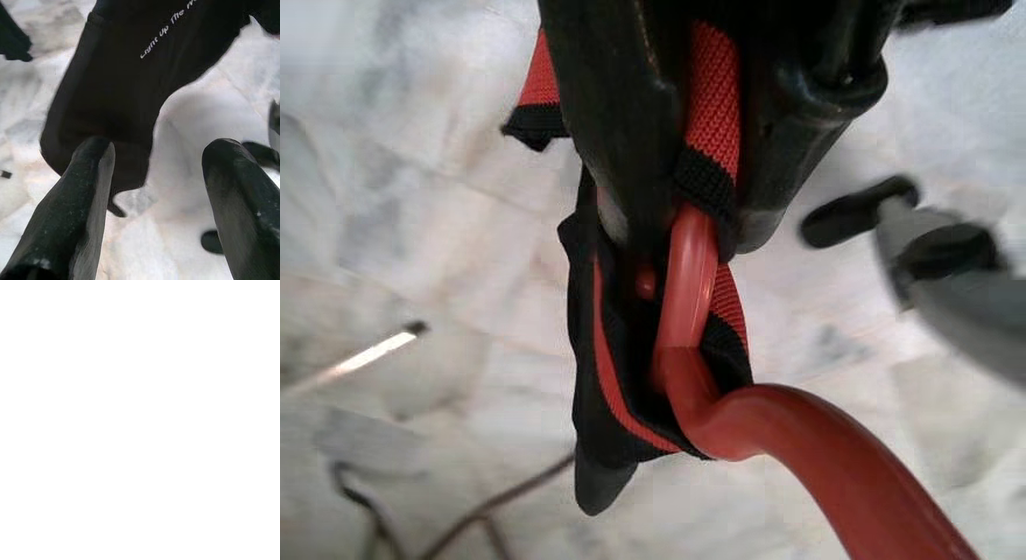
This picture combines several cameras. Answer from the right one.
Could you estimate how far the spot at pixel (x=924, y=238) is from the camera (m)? 0.415 m
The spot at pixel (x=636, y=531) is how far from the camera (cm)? 107.9 cm
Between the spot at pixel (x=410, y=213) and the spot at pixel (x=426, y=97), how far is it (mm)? 209 mm
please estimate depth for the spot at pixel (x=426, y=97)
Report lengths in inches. 30.4 in
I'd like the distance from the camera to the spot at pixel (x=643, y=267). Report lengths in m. 0.079 m
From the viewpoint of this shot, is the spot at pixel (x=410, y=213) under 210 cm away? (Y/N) Y
